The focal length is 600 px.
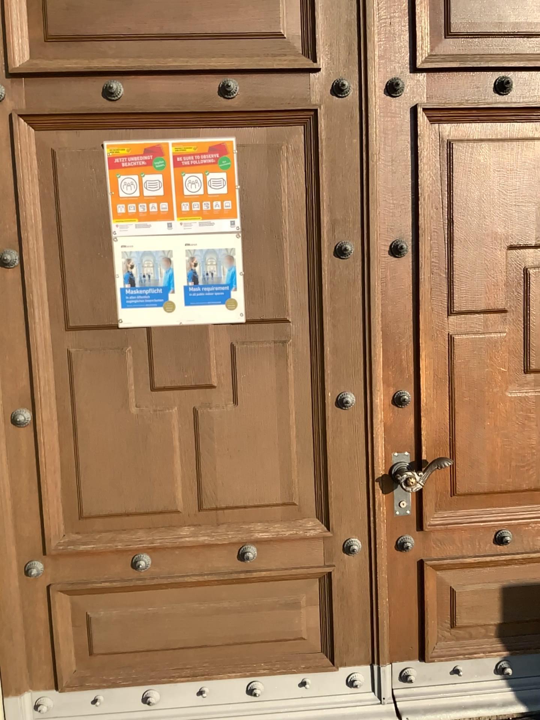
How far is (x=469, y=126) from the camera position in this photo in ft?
6.64

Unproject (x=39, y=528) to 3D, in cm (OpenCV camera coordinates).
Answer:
(-78, 60, 205)

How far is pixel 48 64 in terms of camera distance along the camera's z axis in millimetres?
1914

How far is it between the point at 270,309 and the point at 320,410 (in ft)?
1.29

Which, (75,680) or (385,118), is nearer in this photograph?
(385,118)

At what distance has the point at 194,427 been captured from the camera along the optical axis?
2.08m

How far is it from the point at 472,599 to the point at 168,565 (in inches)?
43.8

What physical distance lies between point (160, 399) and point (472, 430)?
1102mm

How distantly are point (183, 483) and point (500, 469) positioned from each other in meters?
1.13

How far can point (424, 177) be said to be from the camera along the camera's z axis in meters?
2.03

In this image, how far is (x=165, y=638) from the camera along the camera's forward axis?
2.14m

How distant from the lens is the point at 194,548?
2.10 meters

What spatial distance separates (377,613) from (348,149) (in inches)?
64.1

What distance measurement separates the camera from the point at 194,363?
2047mm

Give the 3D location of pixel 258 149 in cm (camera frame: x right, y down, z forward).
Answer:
(-3, -67, 198)

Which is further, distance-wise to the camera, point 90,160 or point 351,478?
point 351,478

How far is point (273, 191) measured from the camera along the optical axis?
6.56 ft

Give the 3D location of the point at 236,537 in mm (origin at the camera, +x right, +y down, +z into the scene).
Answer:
(-114, 648, 2105)

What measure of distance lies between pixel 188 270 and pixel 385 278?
0.67 m

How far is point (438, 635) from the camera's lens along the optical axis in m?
2.20

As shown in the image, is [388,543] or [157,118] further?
[388,543]
